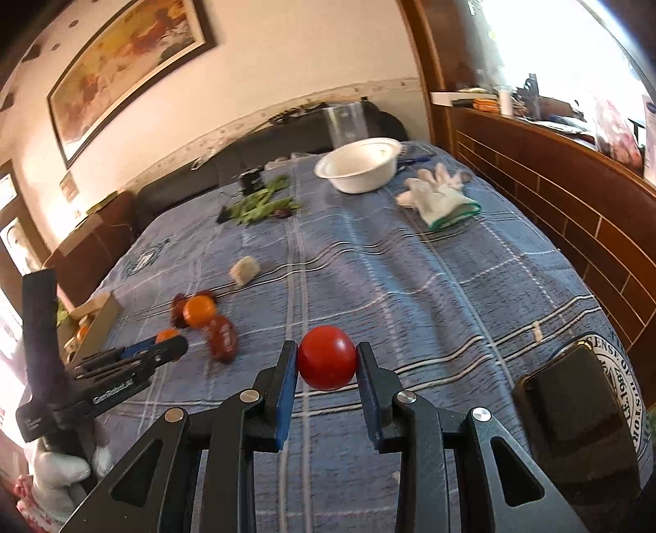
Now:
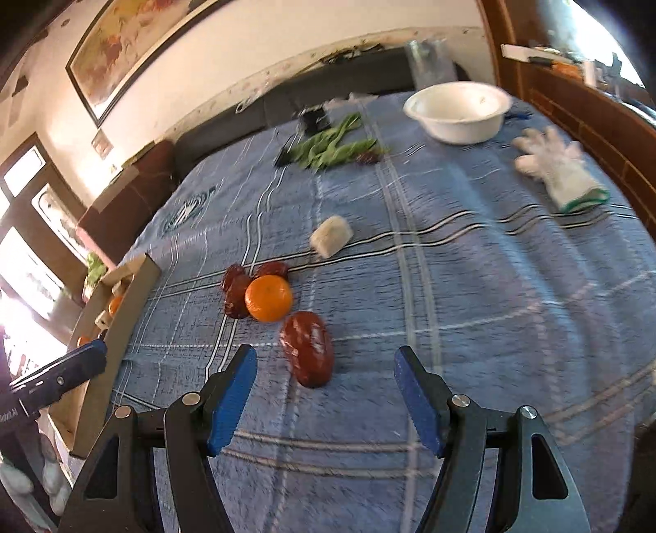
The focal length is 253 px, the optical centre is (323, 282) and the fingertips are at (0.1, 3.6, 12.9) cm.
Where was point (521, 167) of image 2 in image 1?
[401, 202]
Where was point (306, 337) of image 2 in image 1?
[218, 329]
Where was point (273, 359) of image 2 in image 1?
[201, 352]
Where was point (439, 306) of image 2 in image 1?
[311, 307]
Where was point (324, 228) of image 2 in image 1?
[238, 265]
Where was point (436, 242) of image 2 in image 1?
[317, 268]
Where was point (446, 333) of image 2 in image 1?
[313, 323]
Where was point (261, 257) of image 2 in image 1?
[199, 289]
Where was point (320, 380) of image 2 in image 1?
[227, 358]
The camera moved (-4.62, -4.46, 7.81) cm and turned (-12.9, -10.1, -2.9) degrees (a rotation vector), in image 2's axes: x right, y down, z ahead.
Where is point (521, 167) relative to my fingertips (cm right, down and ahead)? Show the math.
In image 1: (401, 202)
Lens distortion: too large to triangulate
Depth ≈ 18.2 cm
Right of the camera ≈ 20.6 cm
Down from the camera ≈ -12.0 cm
Offset = (right, down, depth) - fingertips = (20.6, -12.0, 18.2) - (0.1, 3.6, 12.9) = (20.5, -15.6, 5.3) cm
Would the fingertips close on that exact spot? no
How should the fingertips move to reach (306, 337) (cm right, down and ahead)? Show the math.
In image 1: (218, 329)
Lens distortion: small
With the camera's turn undone = (218, 329) rotated by (12.9, 10.1, 2.9) degrees = (268, 267)
Parallax in y = 267 - 337 = -70 px
Pixels from centre = 267 - 282 = -15 px
Depth = (focal length · move down - pixels from centre · move ahead) / parallax = (253 · (-4.46) - (-15) · 7.81) / (-70) = (-1128.38 - (-117.15)) / (-70) = -1011.23 / (-70) = 14.4 cm
Right of the camera = (x - centre x) · depth / focal length = (306 - 323) · 14.4 / 253 = -1.0 cm
Down from the camera = (y - centre y) · depth / focal length = (337 - 282) · 14.4 / 253 = 3.1 cm
Offset = (right, down, depth) - fingertips = (-1.0, 3.1, 14.4) - (0.1, 3.6, 12.9) = (-1.1, -0.5, 1.5) cm
Would the fingertips close on that exact spot? no
